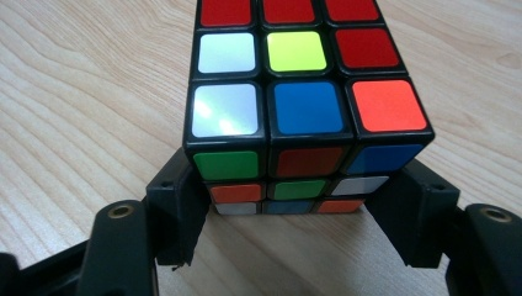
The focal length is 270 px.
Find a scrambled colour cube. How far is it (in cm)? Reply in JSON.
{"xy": [296, 105], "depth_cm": 5.6}
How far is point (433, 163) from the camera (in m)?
0.119
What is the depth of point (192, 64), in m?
0.061
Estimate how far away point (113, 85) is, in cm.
13.6
